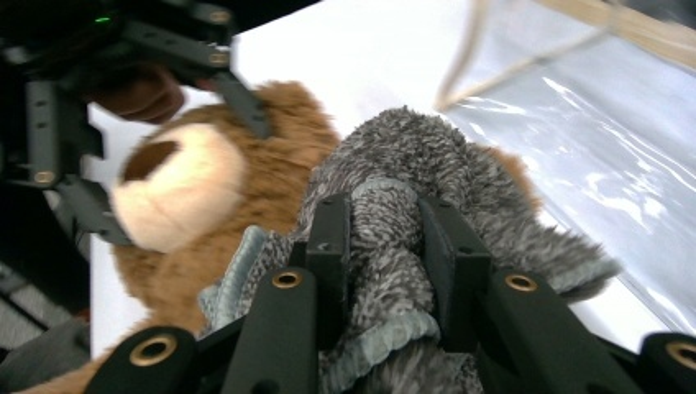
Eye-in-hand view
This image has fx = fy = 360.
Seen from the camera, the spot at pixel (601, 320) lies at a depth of 19.0 cm.
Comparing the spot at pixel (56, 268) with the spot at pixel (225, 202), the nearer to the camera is the spot at pixel (225, 202).
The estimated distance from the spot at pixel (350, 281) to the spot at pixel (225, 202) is 9.0 cm.
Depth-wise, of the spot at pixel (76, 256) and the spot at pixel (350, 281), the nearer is the spot at pixel (350, 281).
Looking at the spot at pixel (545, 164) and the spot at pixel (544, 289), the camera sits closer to the spot at pixel (544, 289).
